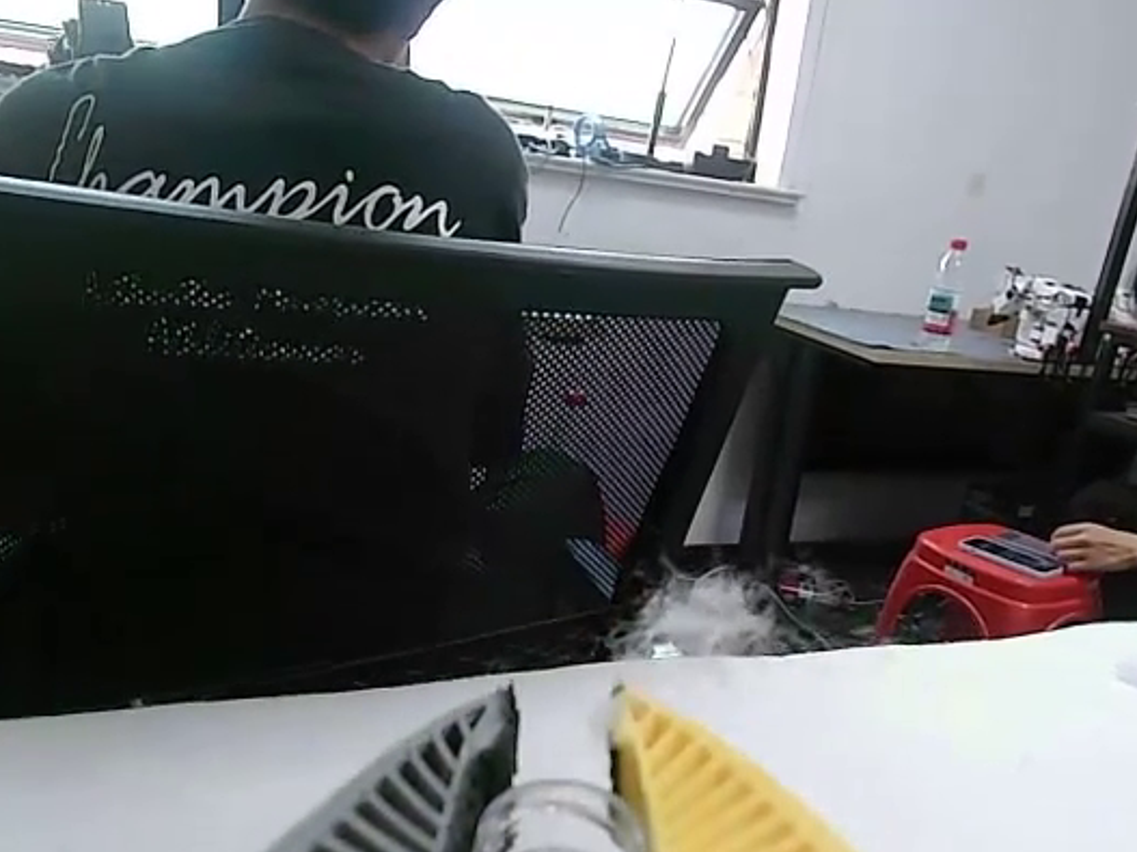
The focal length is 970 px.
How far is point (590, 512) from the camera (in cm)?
59.9
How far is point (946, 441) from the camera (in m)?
2.440
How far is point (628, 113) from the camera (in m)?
2.183
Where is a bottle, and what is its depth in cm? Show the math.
Location: (941, 309)
Edge pixels: (938, 332), (953, 241)
Size in the image = sqrt((953 - 938)^2 + (332 - 241)^2) = 92 px
True size ≈ 17.3 cm
Distance = focal length * true size / size in the image = 970 * 17.3 / 92 = 182.4 cm
